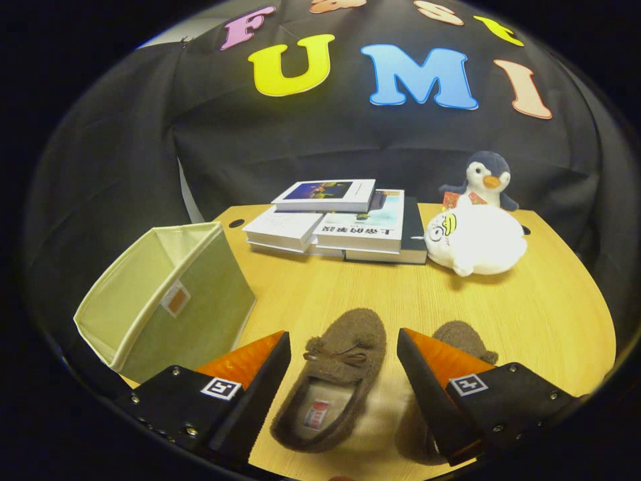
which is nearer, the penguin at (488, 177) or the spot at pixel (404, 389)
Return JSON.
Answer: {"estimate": "spot at pixel (404, 389)"}
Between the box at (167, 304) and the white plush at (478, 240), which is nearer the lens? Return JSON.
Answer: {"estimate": "box"}
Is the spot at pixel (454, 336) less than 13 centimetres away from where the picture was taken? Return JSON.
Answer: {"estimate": false}
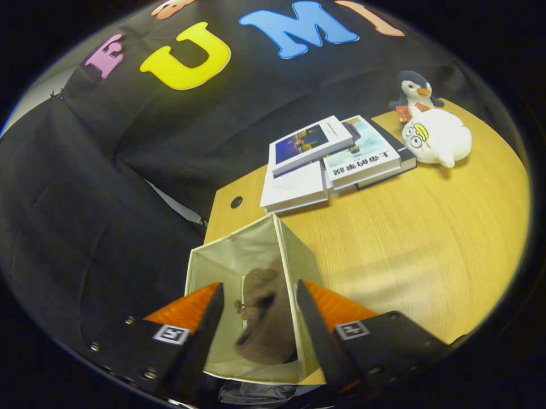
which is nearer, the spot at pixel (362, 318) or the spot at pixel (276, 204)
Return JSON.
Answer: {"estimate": "spot at pixel (362, 318)"}
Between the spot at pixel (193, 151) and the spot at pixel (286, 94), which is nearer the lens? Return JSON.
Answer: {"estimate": "spot at pixel (286, 94)"}
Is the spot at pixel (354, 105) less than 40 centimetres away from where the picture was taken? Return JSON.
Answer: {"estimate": false}
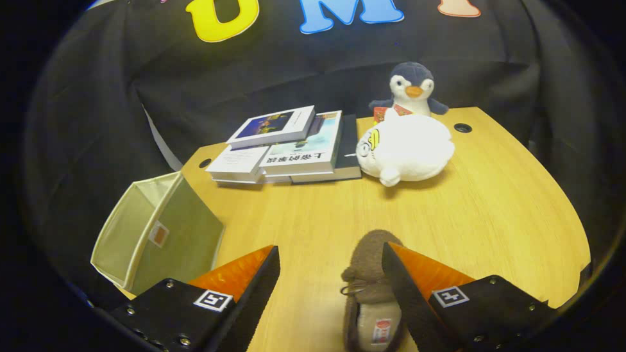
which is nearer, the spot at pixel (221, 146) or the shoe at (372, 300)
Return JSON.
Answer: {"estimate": "shoe at (372, 300)"}
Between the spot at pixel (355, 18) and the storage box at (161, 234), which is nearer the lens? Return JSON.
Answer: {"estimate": "storage box at (161, 234)"}
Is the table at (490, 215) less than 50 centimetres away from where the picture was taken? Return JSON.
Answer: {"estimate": true}
